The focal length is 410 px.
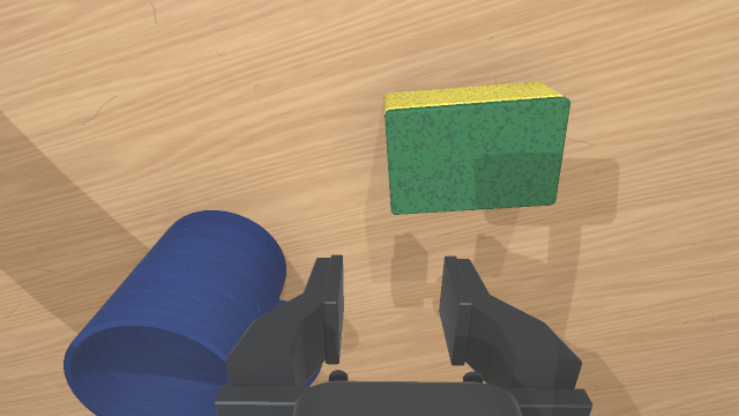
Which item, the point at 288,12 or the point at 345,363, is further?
the point at 345,363

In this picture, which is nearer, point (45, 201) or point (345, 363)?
point (45, 201)

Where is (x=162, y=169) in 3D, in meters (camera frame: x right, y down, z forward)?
(-0.129, -0.024, 0.256)

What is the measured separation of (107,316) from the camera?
18.7cm

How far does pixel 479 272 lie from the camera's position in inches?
11.39

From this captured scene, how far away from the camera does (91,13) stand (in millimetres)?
215

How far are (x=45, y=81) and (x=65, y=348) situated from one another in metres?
0.220

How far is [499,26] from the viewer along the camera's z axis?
0.214m

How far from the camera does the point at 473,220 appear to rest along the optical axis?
26.9 cm

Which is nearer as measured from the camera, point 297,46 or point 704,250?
point 297,46

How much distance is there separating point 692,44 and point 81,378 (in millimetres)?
358

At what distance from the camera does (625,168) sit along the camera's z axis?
25.0 cm

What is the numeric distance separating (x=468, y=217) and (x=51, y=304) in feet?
1.031

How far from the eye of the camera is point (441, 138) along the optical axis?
20.1cm

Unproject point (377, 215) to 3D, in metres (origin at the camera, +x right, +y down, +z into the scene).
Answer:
(0.005, 0.005, 0.269)

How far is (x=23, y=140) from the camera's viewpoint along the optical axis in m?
0.249

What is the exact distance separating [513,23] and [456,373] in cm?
26.3

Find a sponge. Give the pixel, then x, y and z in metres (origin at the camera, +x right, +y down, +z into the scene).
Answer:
[475,147], at (0.052, -0.030, 0.203)

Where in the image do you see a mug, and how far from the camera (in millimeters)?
(188,298), 199 millimeters
